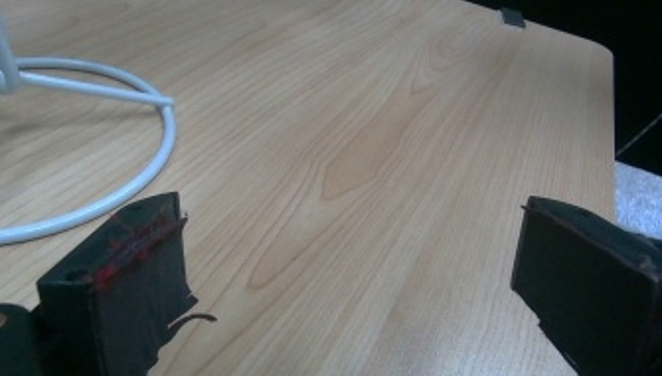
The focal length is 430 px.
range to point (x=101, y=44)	27 centimeters
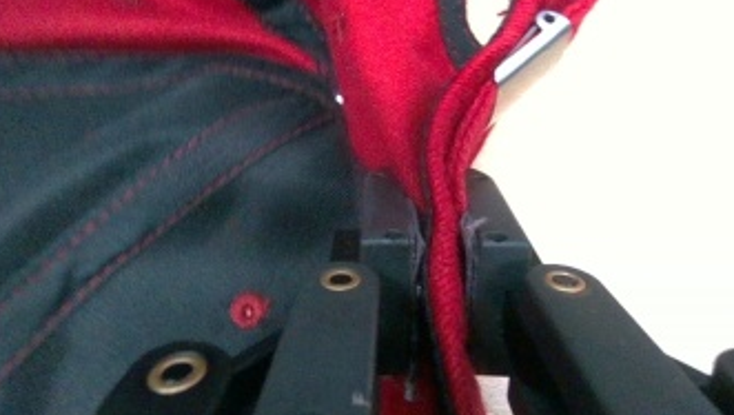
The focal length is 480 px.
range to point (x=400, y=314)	8 centimeters
